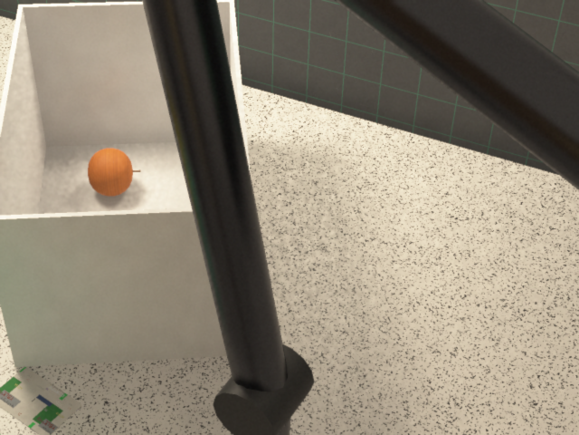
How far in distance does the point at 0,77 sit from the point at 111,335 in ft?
1.879

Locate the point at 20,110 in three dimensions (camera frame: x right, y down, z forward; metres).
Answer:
(-0.312, -0.124, 1.229)

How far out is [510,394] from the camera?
114.7 cm

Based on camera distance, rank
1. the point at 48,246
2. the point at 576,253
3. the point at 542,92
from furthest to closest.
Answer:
the point at 576,253 > the point at 48,246 > the point at 542,92

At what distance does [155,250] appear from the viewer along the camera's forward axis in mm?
1054

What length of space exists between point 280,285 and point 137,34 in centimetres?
36.0

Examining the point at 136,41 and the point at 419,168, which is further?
the point at 419,168

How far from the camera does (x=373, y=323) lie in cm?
121.5

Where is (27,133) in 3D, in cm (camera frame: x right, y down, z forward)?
(-31.5, -10.1, 127.4)

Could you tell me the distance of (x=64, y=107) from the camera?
138.5cm

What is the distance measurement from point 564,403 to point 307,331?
0.959 ft

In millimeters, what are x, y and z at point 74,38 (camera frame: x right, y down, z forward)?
(-266, -222, 1315)

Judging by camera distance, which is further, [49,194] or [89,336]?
[49,194]

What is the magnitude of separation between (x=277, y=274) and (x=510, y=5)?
0.443 m

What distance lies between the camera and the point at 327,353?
1.181 m

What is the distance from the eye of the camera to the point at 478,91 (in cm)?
54.4

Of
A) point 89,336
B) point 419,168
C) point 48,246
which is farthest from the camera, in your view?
point 419,168

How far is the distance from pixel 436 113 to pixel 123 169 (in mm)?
445

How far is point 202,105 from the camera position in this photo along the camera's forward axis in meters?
0.706

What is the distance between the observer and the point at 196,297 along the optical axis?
1106 mm

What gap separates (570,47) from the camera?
1.324 meters

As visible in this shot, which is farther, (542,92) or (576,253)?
(576,253)

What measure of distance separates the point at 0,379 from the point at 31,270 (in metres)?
0.158
